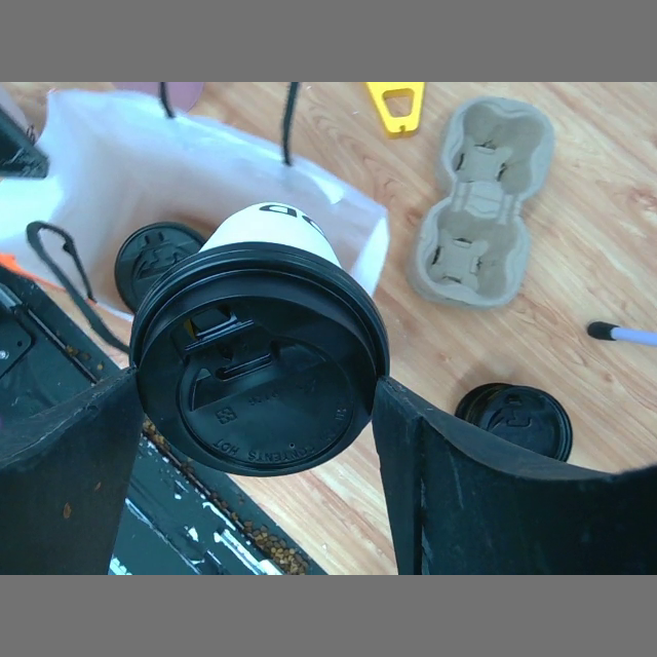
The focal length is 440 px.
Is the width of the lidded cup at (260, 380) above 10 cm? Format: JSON {"result": false}
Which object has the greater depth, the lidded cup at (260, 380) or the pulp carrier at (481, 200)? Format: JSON {"result": "pulp carrier"}
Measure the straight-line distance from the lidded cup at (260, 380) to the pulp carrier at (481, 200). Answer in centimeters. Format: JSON {"result_cm": 38.5}
